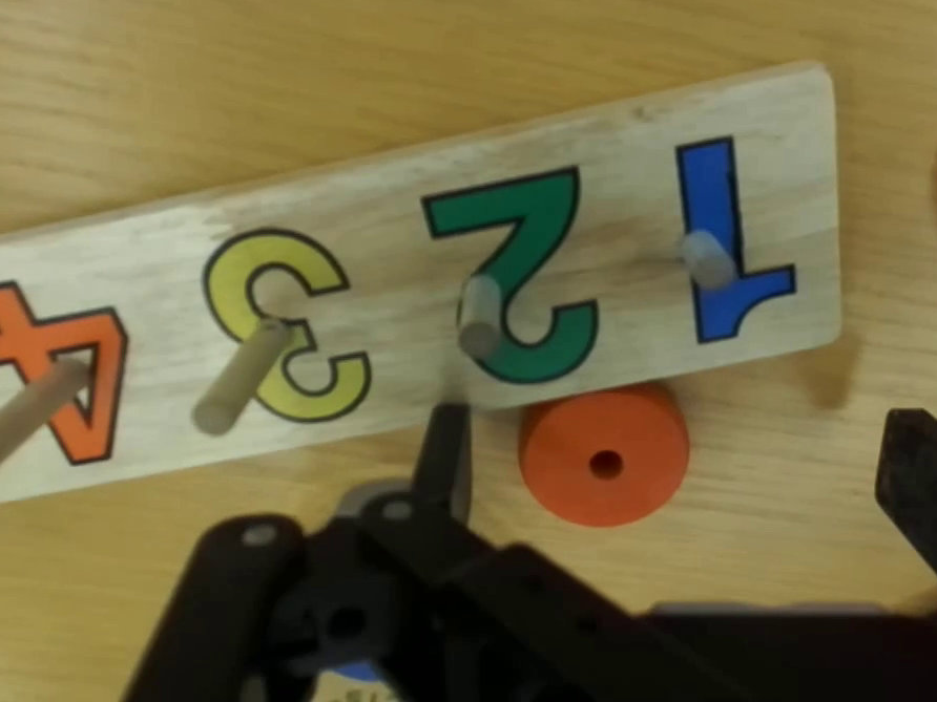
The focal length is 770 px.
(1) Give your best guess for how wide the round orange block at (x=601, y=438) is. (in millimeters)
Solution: 35 mm
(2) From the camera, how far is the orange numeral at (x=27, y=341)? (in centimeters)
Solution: 15.0 cm
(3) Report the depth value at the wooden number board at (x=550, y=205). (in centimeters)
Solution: 14.0 cm
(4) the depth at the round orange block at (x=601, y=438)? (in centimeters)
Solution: 16.0 cm
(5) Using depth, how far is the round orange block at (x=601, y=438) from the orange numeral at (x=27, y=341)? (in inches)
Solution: 4.5 in
